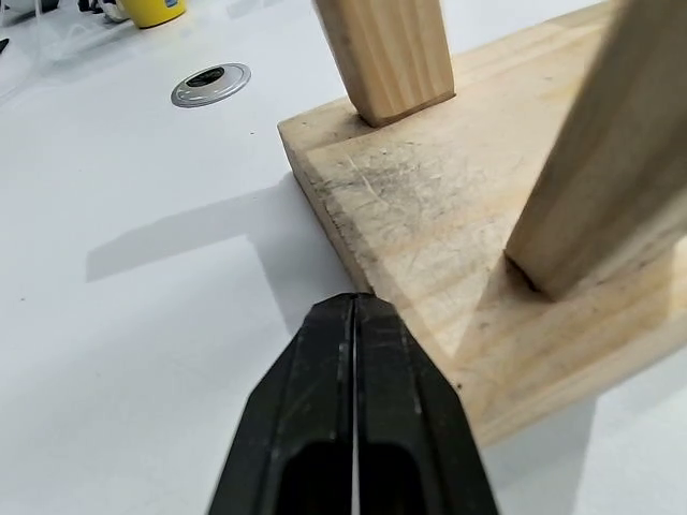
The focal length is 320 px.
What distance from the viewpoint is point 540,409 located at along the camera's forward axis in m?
0.075

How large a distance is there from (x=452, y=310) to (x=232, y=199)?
11.6 cm

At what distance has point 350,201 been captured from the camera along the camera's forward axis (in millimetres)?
107

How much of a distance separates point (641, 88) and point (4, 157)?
13.54 inches

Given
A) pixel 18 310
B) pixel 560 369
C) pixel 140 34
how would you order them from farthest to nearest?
pixel 140 34 → pixel 18 310 → pixel 560 369

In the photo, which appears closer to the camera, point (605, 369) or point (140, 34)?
point (605, 369)

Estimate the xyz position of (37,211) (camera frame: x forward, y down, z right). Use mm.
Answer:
(173, -37, -168)

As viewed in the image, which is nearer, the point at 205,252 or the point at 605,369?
the point at 605,369

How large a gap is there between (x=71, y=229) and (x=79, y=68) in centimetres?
29.0

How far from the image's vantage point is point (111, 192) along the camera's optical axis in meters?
0.172

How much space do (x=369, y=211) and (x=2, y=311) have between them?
158 mm

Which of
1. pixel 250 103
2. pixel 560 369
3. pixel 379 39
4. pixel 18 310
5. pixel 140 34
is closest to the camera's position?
pixel 560 369

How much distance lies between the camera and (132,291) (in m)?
0.128

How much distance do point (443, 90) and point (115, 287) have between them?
0.497 ft

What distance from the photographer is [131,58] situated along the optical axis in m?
0.312

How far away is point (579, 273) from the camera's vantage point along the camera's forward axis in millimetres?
69

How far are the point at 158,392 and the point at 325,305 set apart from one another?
61 millimetres

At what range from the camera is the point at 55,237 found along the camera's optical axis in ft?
0.514

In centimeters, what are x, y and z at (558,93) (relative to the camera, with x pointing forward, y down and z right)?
(11.9, -6.9, 7.6)

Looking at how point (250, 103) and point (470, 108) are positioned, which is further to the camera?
point (250, 103)

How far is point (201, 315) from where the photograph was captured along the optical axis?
117 millimetres

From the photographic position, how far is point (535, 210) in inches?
2.74

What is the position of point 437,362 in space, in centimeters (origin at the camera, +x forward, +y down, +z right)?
(7.7, 1.9, 2.1)
